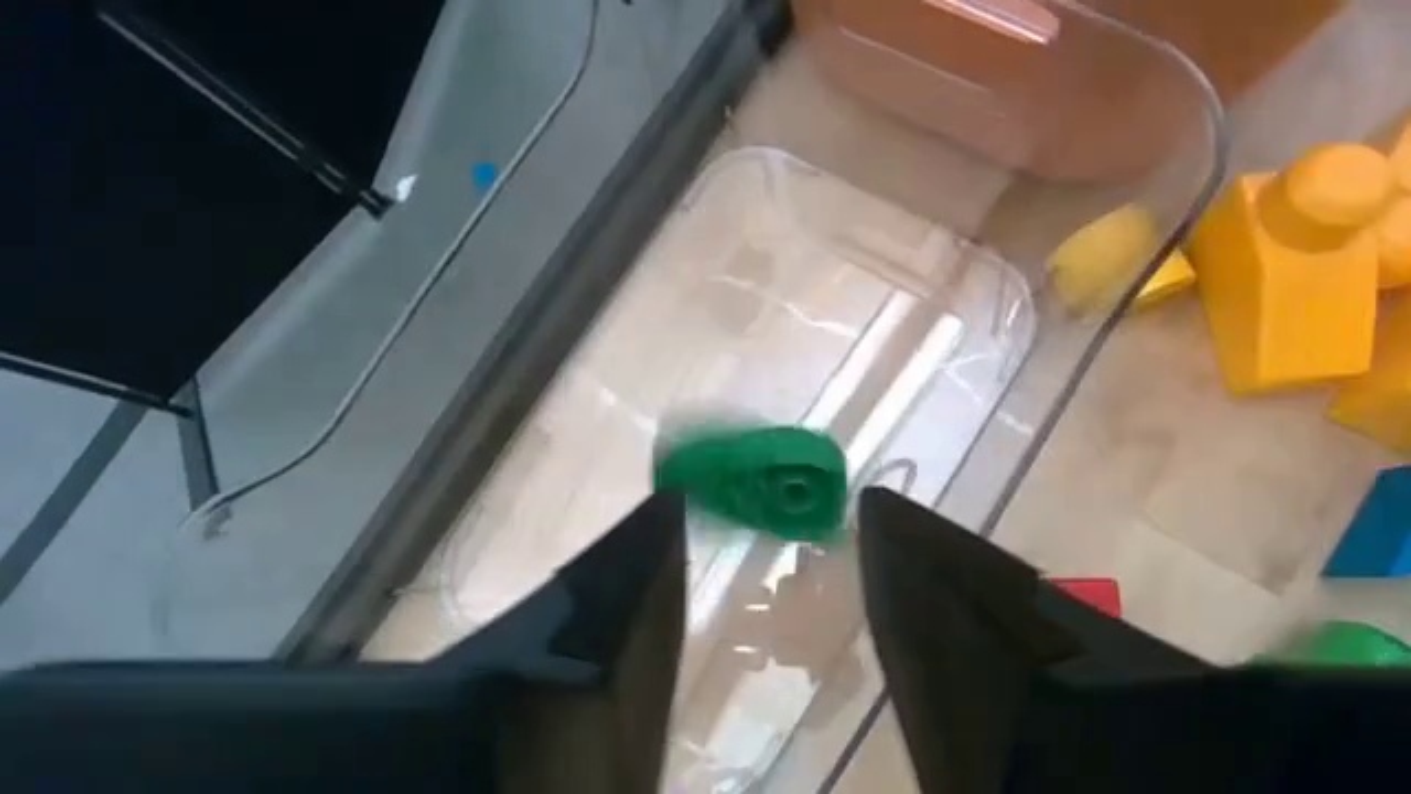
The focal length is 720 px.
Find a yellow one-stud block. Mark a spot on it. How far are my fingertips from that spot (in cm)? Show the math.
Where the fingertips would meet: pixel (777, 528), depth ~ 11.0 cm
Yellow one-stud block: pixel (1286, 254), depth ~ 21.0 cm
Forward = object depth - fingertip depth = 21.0 - 11.0 = 10.0 cm
Right of the fingertips ~ 16.1 cm
Down from the fingertips ~ -6.4 cm
Distance = sqrt(forward**2 + right**2 + down**2) = sqrt(10.0**2 + 16.1**2 + (-6.4)**2) = 20.0 cm
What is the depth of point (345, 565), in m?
0.267
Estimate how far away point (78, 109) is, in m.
0.917
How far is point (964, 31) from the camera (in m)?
0.214
